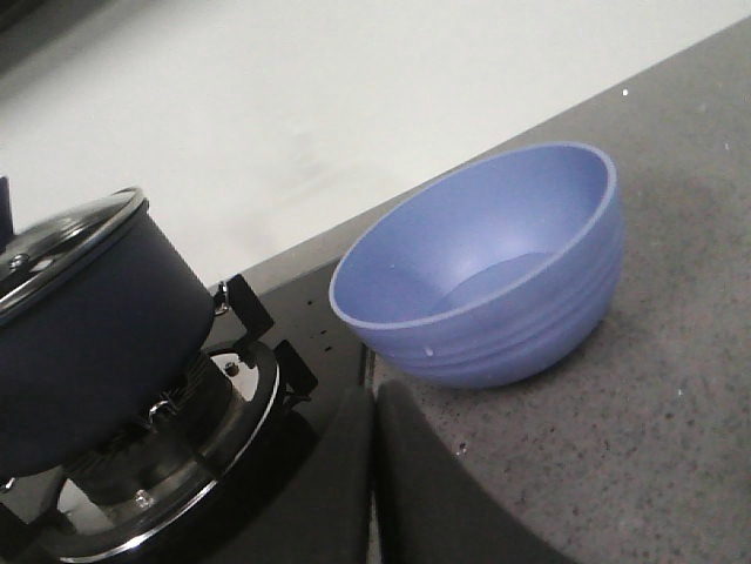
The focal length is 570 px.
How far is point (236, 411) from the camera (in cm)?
36.3
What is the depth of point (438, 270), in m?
0.350
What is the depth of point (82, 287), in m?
0.286
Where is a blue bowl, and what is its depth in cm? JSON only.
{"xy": [478, 282], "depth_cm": 34.7}
